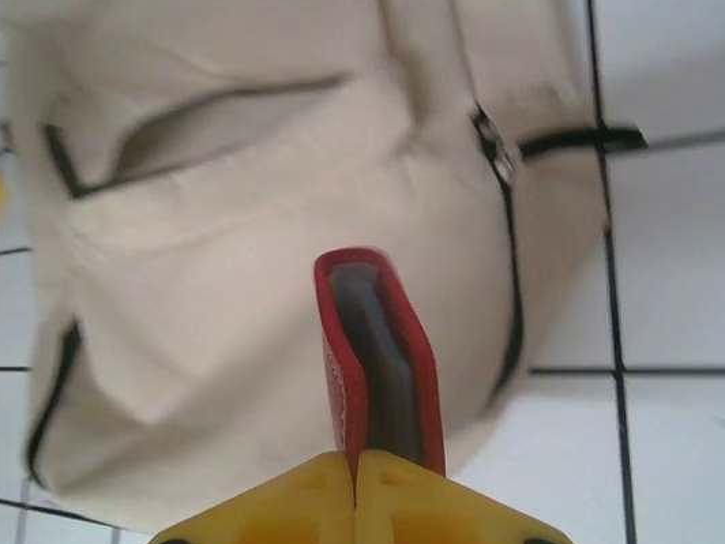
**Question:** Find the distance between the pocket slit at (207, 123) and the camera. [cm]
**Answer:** 29.1cm

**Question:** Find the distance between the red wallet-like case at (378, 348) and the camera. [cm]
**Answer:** 10.3cm

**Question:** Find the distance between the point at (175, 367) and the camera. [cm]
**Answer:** 30.0cm

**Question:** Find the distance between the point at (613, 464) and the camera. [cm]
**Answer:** 22.8cm

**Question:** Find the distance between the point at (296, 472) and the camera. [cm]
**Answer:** 8.1cm

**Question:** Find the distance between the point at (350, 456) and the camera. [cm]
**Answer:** 8.6cm

